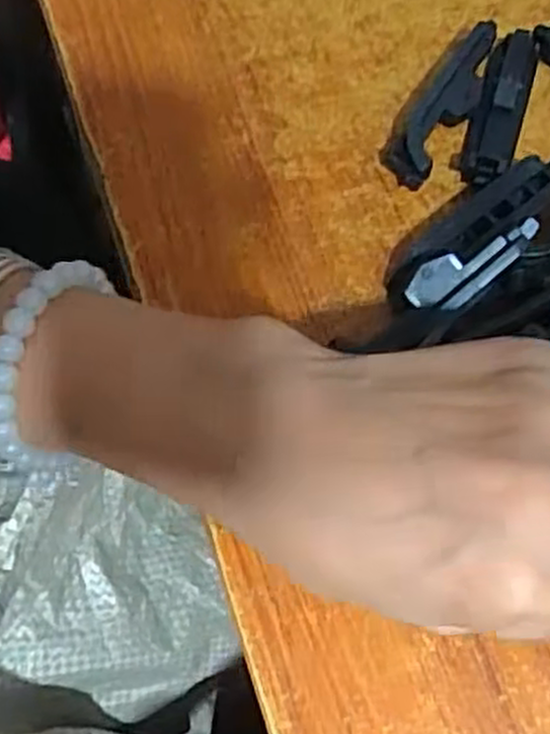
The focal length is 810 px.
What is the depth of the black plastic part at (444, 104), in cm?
29.6
